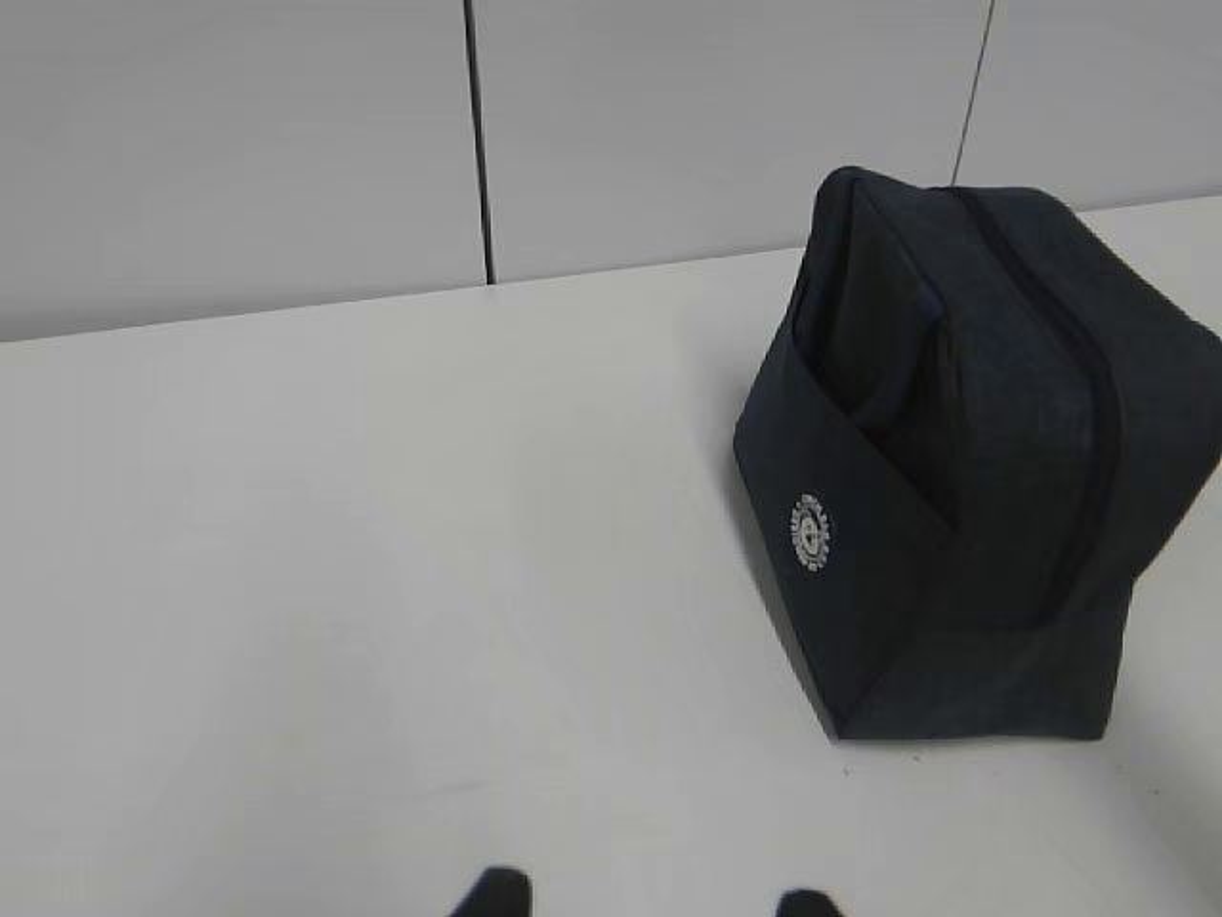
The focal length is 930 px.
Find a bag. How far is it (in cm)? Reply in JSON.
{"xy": [978, 434], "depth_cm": 27.3}
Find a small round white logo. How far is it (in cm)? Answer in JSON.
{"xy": [808, 520], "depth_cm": 36.6}
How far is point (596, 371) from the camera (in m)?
0.502
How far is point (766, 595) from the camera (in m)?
0.403
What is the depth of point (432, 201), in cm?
54.7
